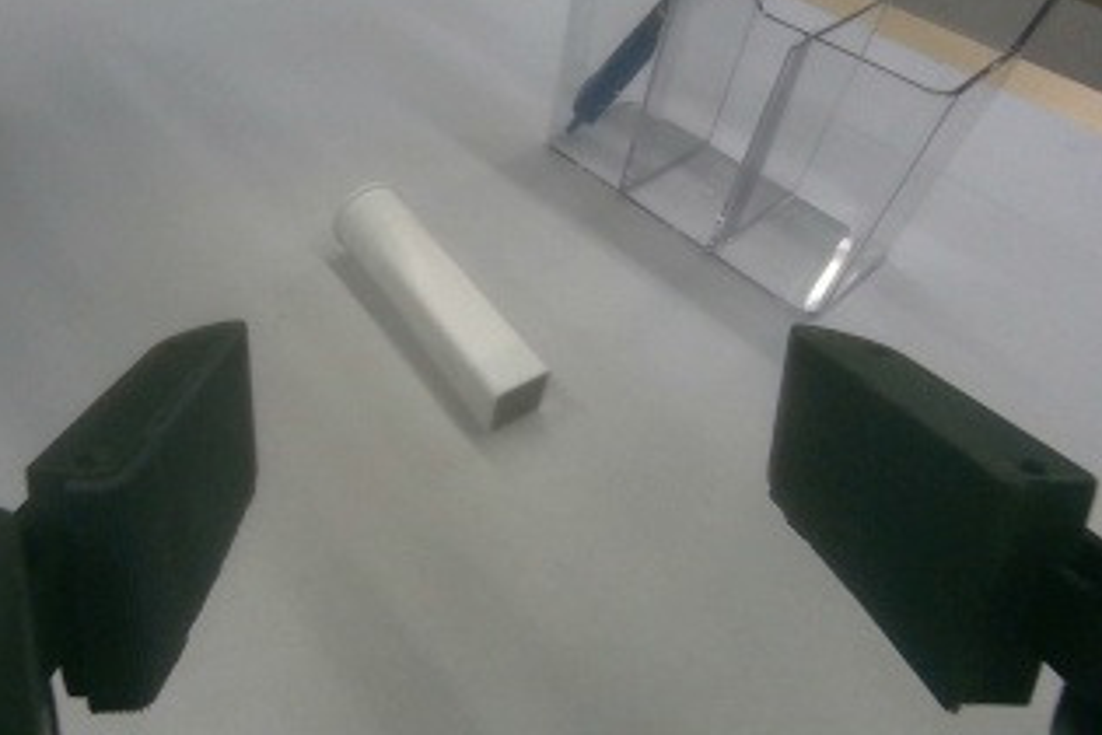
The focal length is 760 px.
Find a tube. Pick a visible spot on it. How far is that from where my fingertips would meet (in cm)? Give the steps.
Where the fingertips would meet: at (503, 359), depth ≈ 11.2 cm
Tube: at (439, 302), depth ≈ 22.1 cm
Forward = object depth - fingertip depth = 22.1 - 11.2 = 10.9 cm
Right of the fingertips ≈ -1.0 cm
Down from the fingertips ≈ -1.0 cm
Distance = √(forward² + right² + down²) = √(10.9² + (-1.0)² + (-1.0)²) = 11.0 cm
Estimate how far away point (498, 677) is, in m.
0.172
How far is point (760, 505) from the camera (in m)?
0.207
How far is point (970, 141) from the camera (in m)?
0.338
